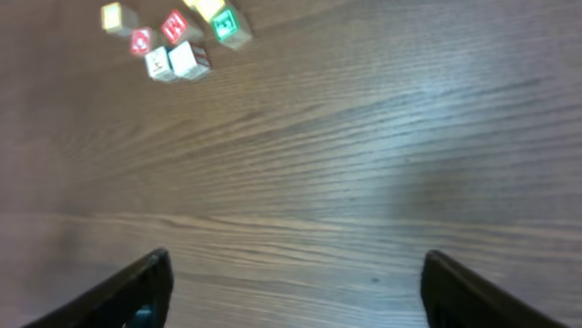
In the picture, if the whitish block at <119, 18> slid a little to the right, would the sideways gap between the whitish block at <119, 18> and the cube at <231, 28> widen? no
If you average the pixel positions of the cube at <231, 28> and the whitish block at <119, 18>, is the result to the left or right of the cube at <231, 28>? left
